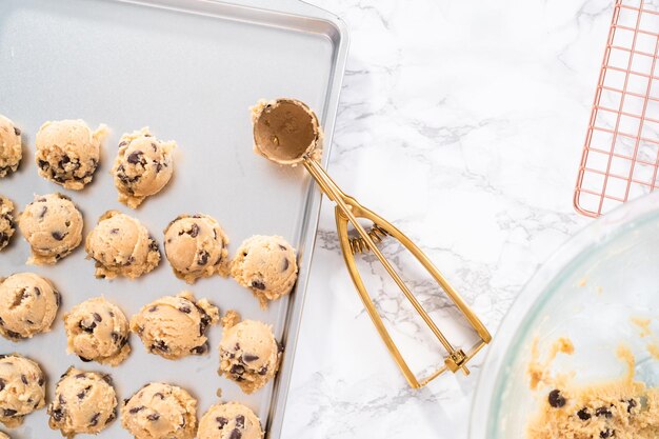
How far is the spot at pixel x=639, y=24 located from the cookie dough ball at x=175, y=325? Give it in mm. Use a full sentence.
The actual distance between the spot at pixel x=639, y=24 and the cookie dough ball at x=175, y=325 is close to 316 mm.
What's the camera's distance to the spot at pixel x=490, y=223? Give it in mm. Use a full sentence.
Measured from the camera, the spot at pixel x=490, y=223 is 635 mm away.
Depth reading at the cookie dough ball at x=175, y=325? Give it in mm. Use a full sentence.
The cookie dough ball at x=175, y=325 is at a depth of 608 mm.
Report the depth value at the spot at pixel x=165, y=178. Give it in mm. Use a full sentence.
From the viewpoint of this photo, the spot at pixel x=165, y=178 is 626 mm away.
Where along the depth axis is the spot at pixel x=407, y=151, counting from the camera? Give it in mm. Use a full sentence.
The spot at pixel x=407, y=151 sits 644 mm from the camera.
